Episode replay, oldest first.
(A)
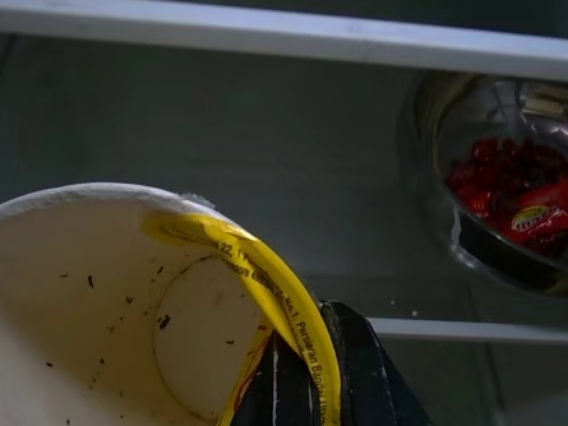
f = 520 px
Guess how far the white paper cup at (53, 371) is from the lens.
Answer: 5.1 inches.
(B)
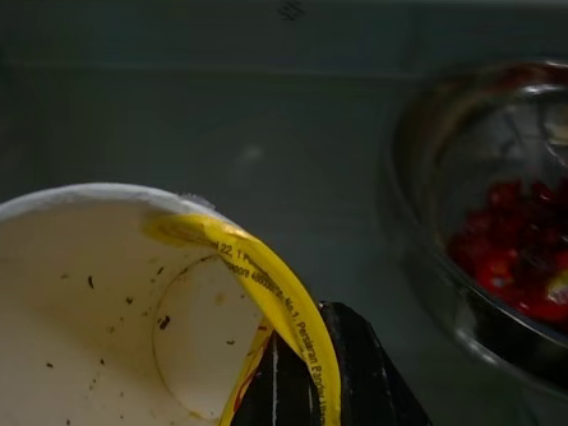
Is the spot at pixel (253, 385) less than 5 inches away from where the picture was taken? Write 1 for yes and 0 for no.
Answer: 1
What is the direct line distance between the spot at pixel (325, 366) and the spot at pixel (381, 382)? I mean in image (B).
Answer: Roughly 0.3 inches.
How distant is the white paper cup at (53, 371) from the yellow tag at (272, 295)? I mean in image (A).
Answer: It's about 3.3 inches.
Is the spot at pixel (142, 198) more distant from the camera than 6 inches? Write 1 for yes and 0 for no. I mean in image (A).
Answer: 0
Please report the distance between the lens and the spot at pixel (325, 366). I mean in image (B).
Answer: I'd estimate 2.9 inches.
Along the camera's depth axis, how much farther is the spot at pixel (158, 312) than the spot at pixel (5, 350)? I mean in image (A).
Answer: 1.8 inches more distance.
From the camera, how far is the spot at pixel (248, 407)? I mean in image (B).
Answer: Close to 2.8 inches.
